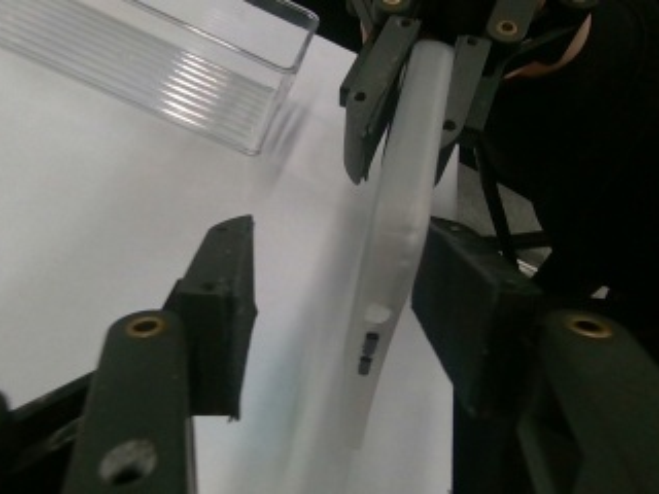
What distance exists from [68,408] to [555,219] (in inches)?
13.85

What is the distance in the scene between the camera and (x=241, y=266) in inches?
3.48

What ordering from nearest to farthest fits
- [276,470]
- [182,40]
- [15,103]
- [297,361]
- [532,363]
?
[532,363]
[276,470]
[297,361]
[15,103]
[182,40]

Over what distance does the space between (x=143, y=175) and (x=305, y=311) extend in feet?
0.434

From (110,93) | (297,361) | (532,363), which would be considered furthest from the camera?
(110,93)

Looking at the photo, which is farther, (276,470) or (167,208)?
(167,208)

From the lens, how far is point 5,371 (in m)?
0.179

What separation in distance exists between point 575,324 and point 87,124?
0.976ft

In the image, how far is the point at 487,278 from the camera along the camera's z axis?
0.082 metres

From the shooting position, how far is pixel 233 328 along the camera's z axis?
0.077 m

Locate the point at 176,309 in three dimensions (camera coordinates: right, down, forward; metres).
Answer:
(-0.027, 0.011, 0.076)

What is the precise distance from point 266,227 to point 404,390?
129 mm

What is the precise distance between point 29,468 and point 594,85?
1.001 ft

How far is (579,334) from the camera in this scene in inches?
2.79

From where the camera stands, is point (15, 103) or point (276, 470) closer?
point (276, 470)

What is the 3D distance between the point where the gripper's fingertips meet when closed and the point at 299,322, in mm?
150

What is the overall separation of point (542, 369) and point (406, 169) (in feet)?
0.145

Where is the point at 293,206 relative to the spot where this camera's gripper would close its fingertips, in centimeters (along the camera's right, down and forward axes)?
(-2.5, -3.0, 19.7)

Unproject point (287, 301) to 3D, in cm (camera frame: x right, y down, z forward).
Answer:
(-2.5, 3.2, 26.1)

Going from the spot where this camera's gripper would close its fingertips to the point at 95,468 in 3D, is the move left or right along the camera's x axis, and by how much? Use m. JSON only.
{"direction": "left", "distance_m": 0.025}

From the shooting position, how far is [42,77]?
286 millimetres

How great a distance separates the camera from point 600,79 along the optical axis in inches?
10.36

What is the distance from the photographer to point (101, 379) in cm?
5.8

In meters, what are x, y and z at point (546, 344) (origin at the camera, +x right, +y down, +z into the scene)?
(0.033, 0.015, 0.072)

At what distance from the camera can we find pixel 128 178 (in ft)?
0.875

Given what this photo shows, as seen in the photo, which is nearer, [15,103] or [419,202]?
[419,202]

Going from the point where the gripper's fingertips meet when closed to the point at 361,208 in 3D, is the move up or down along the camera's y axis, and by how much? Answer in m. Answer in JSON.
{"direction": "up", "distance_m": 0.030}
